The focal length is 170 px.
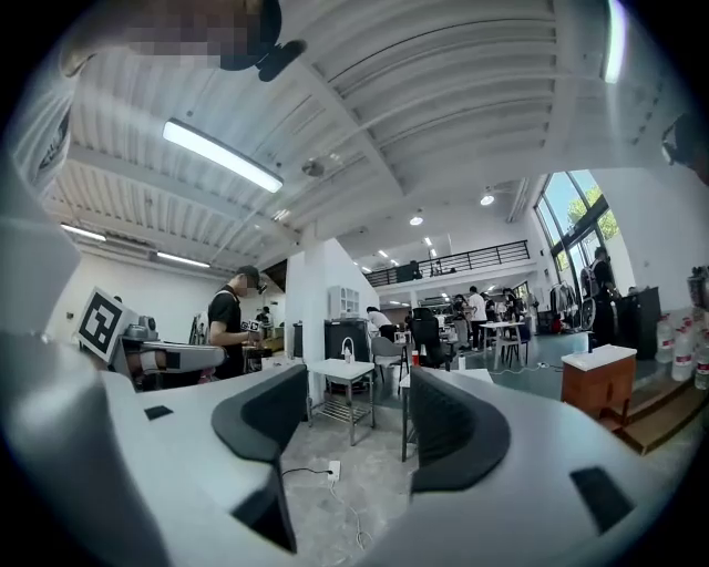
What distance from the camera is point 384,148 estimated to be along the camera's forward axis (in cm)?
135.3

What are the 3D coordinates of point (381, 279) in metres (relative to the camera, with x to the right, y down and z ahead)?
(1.258, -0.204, 8.288)

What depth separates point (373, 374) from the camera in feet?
8.350

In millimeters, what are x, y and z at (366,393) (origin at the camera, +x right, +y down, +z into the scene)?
(132, 1510, 2052)

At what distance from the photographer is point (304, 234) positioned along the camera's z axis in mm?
2695

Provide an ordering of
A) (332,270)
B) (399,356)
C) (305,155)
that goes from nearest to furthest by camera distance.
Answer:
(305,155)
(399,356)
(332,270)

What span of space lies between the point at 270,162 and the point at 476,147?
2.113 meters

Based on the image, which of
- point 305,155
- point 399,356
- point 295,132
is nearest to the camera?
point 295,132

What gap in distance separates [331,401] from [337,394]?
0.118 metres

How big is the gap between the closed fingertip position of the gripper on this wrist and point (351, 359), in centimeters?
198.8

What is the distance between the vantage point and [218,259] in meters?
3.052

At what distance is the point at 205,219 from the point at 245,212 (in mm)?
841

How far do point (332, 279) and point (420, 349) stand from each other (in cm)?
253.9

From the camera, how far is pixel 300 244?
8.919ft

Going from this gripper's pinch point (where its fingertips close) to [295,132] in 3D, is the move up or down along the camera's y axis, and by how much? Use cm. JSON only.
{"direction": "up", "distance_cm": 137.7}

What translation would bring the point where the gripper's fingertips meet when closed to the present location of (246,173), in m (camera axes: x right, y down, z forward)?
(-0.965, -1.030, 1.056)

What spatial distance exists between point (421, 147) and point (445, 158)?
321mm

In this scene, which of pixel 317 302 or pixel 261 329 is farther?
pixel 317 302

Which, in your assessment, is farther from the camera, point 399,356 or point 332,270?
point 332,270

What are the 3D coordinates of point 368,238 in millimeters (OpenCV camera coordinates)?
(621, -2366, 8575)

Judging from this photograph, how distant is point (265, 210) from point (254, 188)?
44.9 cm

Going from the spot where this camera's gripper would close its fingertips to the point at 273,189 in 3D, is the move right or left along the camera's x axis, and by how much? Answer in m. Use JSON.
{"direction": "left", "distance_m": 0.804}

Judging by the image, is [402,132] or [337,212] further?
[337,212]

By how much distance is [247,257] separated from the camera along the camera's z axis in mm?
3507

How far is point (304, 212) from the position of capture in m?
2.271

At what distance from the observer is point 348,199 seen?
2092mm

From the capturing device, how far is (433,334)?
202.1cm
